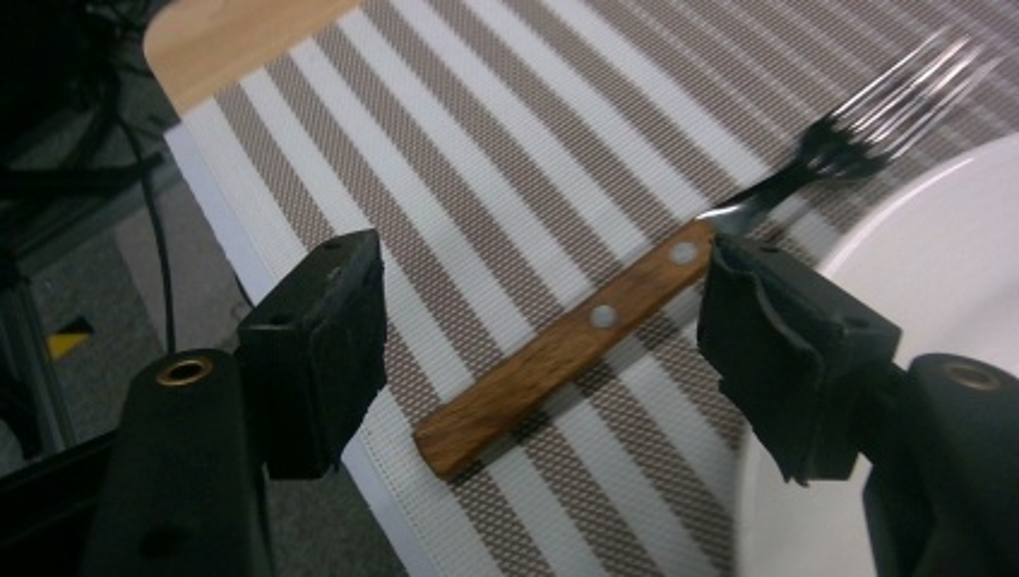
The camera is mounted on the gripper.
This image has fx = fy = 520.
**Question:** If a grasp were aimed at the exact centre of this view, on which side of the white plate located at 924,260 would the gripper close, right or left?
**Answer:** left

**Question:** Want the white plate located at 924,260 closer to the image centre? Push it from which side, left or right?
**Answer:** right

